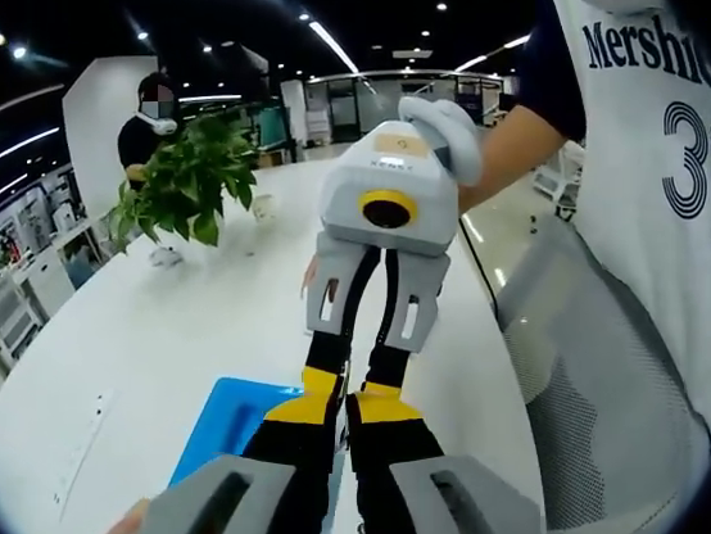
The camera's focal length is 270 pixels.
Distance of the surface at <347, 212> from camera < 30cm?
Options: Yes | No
Yes
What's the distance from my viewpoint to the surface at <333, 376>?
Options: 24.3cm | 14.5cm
14.5cm
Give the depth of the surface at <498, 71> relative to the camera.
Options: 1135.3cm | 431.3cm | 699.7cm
431.3cm
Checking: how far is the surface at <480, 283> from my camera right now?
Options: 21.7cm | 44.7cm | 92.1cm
44.7cm
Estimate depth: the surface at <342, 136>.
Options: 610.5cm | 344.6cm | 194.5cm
610.5cm
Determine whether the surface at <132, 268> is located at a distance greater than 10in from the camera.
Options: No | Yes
Yes
